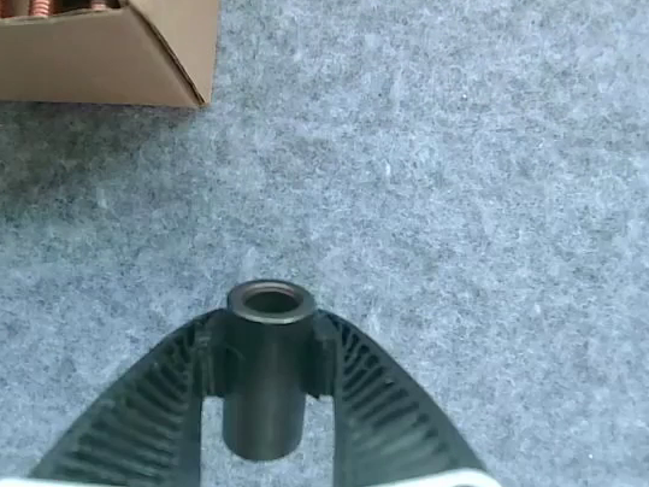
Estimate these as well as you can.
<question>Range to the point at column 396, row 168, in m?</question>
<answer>It's roughly 0.176m from the lens.</answer>
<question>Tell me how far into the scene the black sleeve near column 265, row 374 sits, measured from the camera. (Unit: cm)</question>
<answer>11.2cm, roughly.</answer>
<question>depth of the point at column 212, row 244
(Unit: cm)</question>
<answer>Estimated at 17.7cm.</answer>
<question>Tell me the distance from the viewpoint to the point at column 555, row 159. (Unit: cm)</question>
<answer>I'd estimate 17.3cm.</answer>
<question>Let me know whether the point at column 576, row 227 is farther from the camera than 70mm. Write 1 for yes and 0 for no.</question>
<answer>1</answer>
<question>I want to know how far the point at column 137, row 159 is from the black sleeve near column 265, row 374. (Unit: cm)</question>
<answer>That's roughly 10.2cm.</answer>
